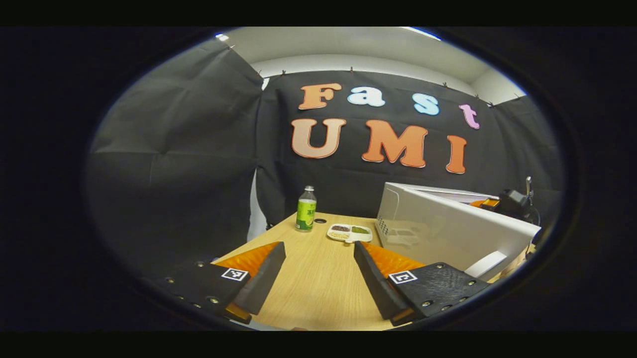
> What distance is the point at (x=264, y=205) from the camera at?
Options: 67 in | 43 in
43 in
> i need the depth for the green-labelled bottle located at (x=306, y=210)
Options: 20 in | 12 in
20 in
> Please report the distance between the lens and the divided white tray located at (x=350, y=232).
Options: 23 in | 15 in | 34 in | 52 in
23 in
> what depth is the point at (x=281, y=173) at
Options: 41 in | 85 in | 175 in | 362 in
41 in
> Let me know the depth of the point at (x=305, y=301).
Options: 8 in | 6 in
8 in
